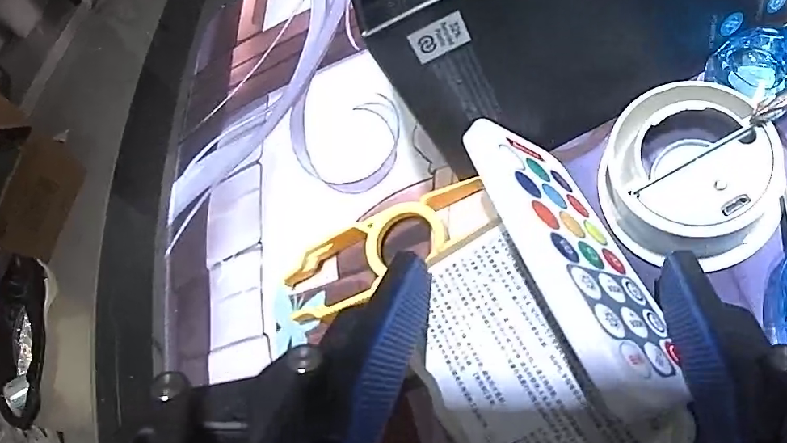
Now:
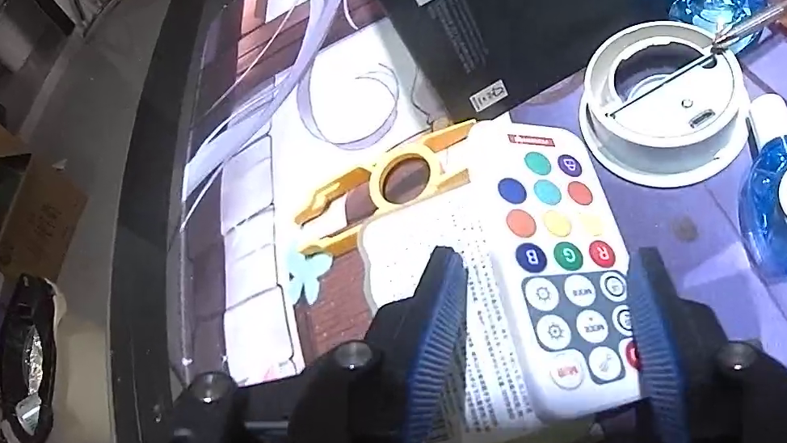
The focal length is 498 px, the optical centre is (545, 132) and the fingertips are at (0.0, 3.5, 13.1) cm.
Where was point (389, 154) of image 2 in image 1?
[386, 211]
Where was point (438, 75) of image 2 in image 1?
[442, 130]
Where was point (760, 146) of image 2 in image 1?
out of view
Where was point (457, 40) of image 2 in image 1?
[465, 99]
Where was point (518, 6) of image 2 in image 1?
[537, 54]
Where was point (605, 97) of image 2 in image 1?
[629, 168]
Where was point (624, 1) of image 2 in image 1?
[655, 47]
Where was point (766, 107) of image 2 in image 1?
out of view
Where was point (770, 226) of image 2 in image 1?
out of view
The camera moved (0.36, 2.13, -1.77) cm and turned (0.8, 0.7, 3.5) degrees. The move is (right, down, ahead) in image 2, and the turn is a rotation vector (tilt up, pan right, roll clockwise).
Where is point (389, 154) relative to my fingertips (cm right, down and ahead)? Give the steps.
Match in image 1: (386, 211)
Lens distortion: small
Without the rotation = (386, 211) rotated by (-0.8, -0.7, -3.5) degrees = (384, 228)
Parallax in y = 228 - 154 = 74 px
Pixels from centre = 228 - 132 = 96 px
Depth = (focal length * move down - pixels from centre * move ahead) / parallax = (498 * 2.13 - 96 * (-1.77)) / 74 = (1060.74 - (-169.92)) / 74 = 1230.66 / 74 = 16.6 cm
Right of the camera ≈ -5.4 cm
Down from the camera ≈ 0.8 cm
From the fingertips = (right, down, depth) - fingertips = (-5.4, 0.8, 16.6) - (0.0, 3.5, 13.1) = (-5.4, -2.7, 3.5) cm
Between the fingers? no
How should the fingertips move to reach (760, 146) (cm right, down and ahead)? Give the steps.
Match in image 1: out of view, so can't triangulate
Estimated depth ≈ 13.8 cm
Right of the camera ≈ 6.4 cm
Down from the camera ≈ 0.4 cm
From the fingertips = (right, down, depth) - fingertips = (6.4, 0.4, 13.8) - (0.0, 3.5, 13.1) = (6.4, -3.1, 0.7) cm
Between the fingers? no
